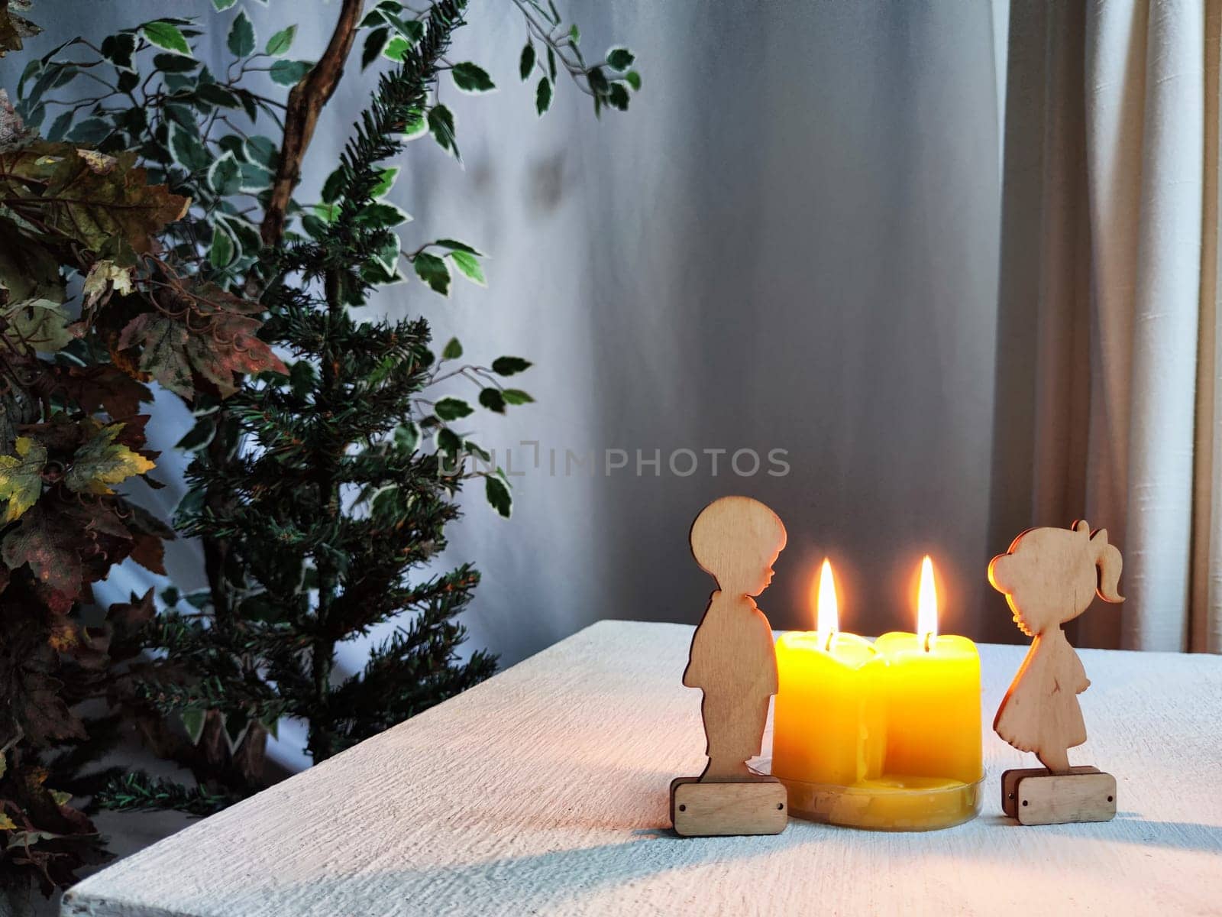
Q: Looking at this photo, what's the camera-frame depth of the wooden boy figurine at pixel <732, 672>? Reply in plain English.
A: Looking through the camera, the wooden boy figurine at pixel <732, 672> is about 0.600 m away.
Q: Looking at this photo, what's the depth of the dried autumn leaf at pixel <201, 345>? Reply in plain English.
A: Looking through the camera, the dried autumn leaf at pixel <201, 345> is about 0.835 m away.
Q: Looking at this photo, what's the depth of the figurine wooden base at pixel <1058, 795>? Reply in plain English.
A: Looking through the camera, the figurine wooden base at pixel <1058, 795> is about 0.620 m away.
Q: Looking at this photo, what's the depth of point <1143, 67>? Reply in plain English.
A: Looking through the camera, point <1143, 67> is about 1.220 m away.
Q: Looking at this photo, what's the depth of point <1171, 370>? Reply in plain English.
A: Looking through the camera, point <1171, 370> is about 1.181 m away.
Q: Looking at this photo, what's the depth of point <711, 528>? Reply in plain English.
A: Looking through the camera, point <711, 528> is about 0.598 m away.
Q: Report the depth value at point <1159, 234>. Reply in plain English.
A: Point <1159, 234> is at a depth of 1.179 m.
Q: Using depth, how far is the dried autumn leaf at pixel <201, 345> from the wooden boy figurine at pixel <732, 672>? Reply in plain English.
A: The direct distance between the dried autumn leaf at pixel <201, 345> and the wooden boy figurine at pixel <732, 672> works out to 0.402 m.
